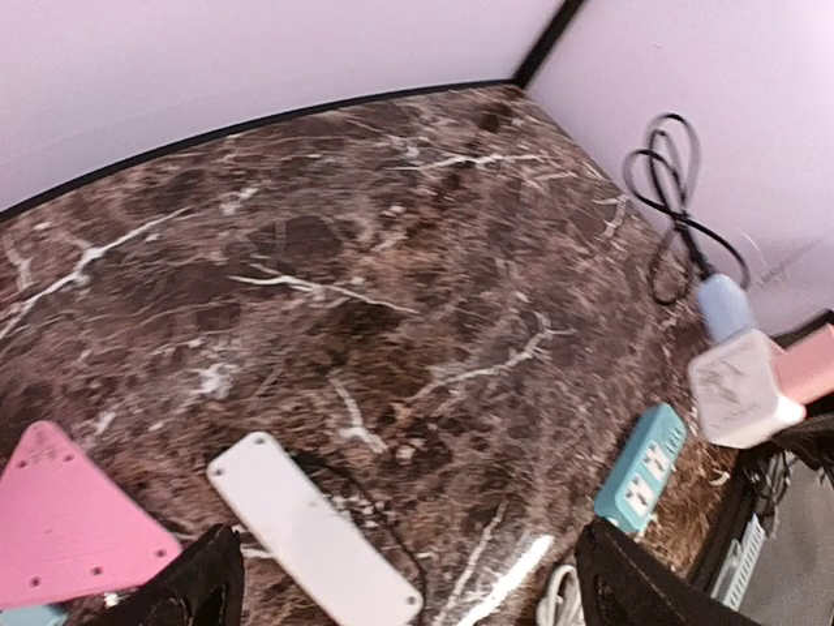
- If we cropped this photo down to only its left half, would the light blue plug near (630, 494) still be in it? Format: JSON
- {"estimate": "no"}
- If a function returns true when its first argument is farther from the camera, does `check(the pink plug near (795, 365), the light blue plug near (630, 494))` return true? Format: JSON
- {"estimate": "no"}
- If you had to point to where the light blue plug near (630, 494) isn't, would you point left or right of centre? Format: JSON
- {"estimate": "left"}
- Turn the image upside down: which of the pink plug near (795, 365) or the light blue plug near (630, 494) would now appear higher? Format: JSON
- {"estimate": "the light blue plug"}
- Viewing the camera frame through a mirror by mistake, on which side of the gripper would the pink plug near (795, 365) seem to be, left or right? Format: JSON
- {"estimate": "left"}
